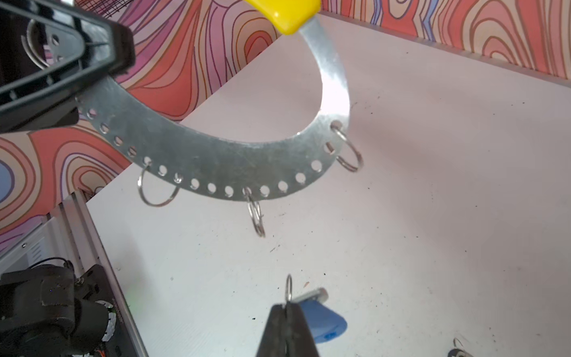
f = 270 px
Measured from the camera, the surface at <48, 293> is 31.3 cm away.
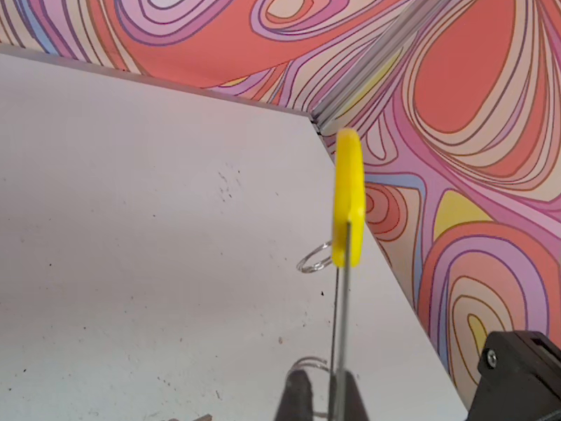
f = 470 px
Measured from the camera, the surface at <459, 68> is 81.9 cm away.
